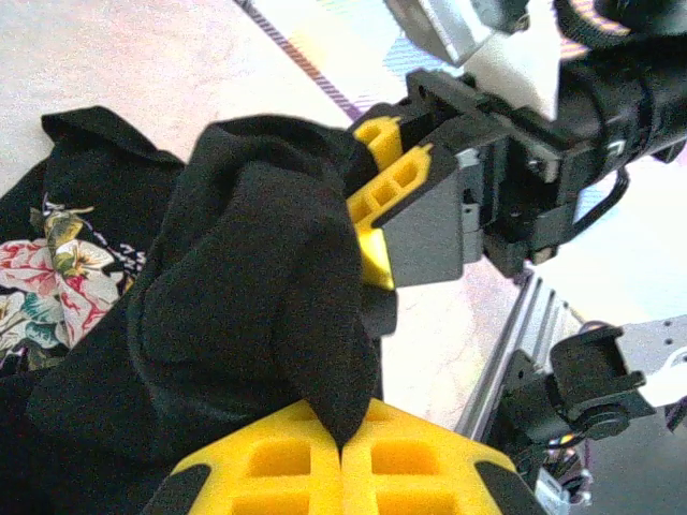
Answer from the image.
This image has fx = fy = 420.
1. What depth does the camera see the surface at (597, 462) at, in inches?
It's roughly 20.3 inches from the lens.
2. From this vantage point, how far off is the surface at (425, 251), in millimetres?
Maybe 166 millimetres.
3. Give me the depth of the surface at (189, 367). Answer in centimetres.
I'd say 8.7 centimetres.
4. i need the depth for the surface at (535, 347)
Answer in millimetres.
I'd say 592 millimetres.
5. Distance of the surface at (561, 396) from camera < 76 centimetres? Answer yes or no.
yes
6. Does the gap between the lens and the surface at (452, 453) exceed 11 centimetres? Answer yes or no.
no
